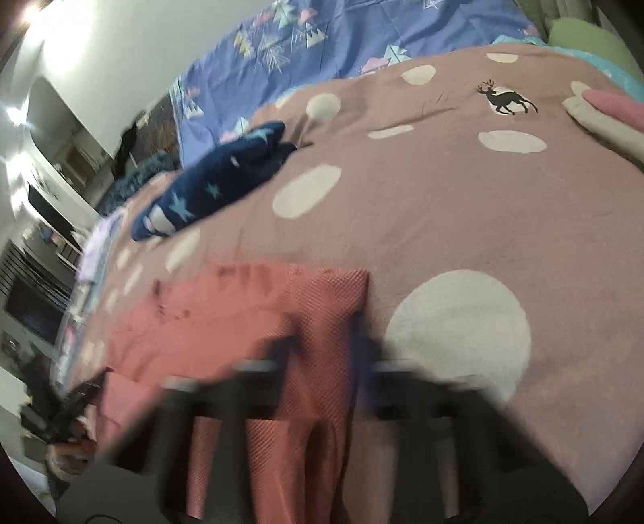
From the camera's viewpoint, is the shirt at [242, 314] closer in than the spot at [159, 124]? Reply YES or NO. YES
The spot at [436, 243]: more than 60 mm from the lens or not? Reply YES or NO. YES
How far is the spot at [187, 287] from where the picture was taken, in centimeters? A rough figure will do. about 23 cm
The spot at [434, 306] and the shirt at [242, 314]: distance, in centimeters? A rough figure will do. about 12 cm
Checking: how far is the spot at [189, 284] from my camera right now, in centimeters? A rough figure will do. about 23 cm
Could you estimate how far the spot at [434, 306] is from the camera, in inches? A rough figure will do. about 4 in
